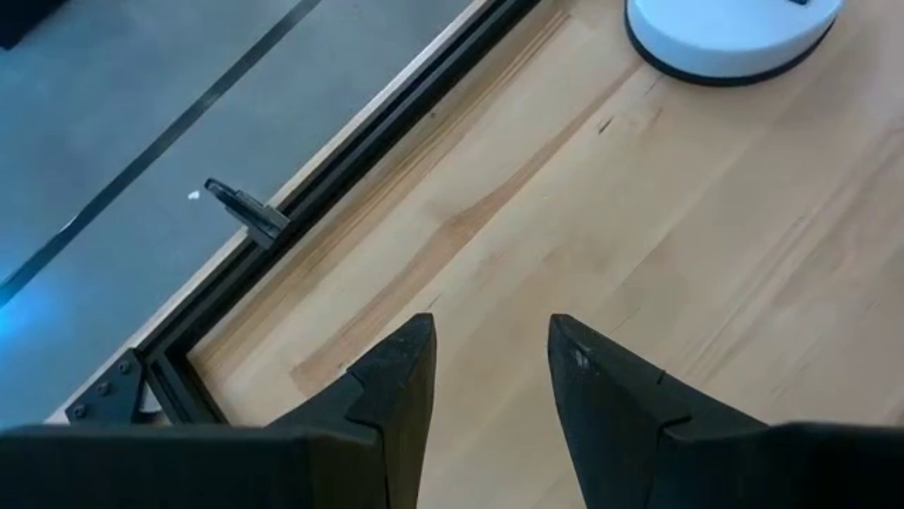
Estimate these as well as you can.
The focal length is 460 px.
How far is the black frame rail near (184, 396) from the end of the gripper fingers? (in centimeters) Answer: 27.0 centimeters
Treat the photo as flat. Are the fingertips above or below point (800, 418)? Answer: above
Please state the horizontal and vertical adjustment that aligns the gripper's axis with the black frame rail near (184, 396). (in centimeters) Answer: 18.6 centimeters left, 12.9 centimeters down
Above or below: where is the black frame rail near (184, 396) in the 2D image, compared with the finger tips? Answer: below
